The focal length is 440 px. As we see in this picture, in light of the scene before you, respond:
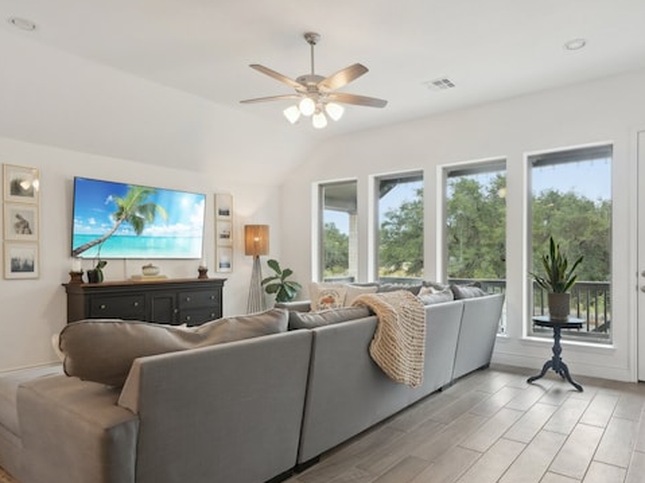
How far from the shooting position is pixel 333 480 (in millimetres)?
2189

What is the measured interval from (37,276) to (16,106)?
61.1 inches

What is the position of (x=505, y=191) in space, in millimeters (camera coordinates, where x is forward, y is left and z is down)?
(4689, -2031, -550)

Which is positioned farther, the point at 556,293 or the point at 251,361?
the point at 556,293

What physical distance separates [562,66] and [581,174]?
3.67 ft

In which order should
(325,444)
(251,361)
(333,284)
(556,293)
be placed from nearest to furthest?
(251,361), (325,444), (556,293), (333,284)

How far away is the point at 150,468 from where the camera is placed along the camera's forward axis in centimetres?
165

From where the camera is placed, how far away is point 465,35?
3.29 metres

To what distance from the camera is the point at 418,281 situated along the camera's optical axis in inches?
212

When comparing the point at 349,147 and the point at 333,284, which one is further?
the point at 349,147

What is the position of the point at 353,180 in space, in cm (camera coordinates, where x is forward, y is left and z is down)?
(615, -45, -85)

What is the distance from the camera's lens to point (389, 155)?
18.4 feet

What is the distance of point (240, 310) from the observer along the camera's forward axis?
6255 millimetres

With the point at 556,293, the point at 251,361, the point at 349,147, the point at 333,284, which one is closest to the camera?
the point at 251,361

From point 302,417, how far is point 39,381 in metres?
1.21

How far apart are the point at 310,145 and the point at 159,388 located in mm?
5140

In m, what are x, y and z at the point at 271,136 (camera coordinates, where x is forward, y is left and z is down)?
(5.83, 0.65, -1.36)

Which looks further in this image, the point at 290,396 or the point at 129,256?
the point at 129,256

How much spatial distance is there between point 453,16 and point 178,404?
9.72 ft

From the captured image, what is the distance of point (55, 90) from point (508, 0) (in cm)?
376

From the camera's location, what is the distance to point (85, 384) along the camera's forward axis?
1970 millimetres

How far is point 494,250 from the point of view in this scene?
477 cm

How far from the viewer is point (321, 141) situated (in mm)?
6371
